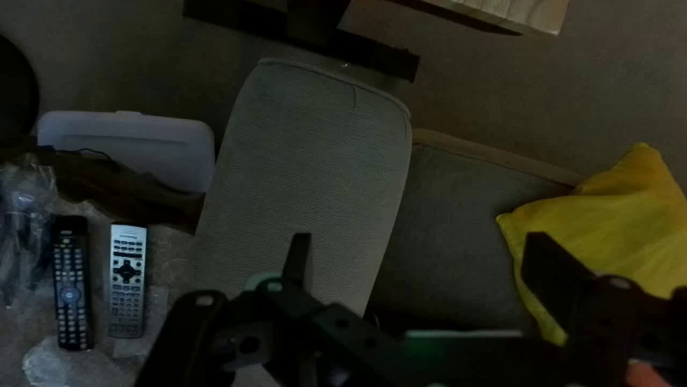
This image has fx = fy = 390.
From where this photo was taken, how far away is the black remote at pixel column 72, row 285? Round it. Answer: ~59 centimeters.
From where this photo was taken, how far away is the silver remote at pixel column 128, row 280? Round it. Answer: ~60 centimeters.
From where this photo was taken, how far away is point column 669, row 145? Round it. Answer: ~124 centimeters.
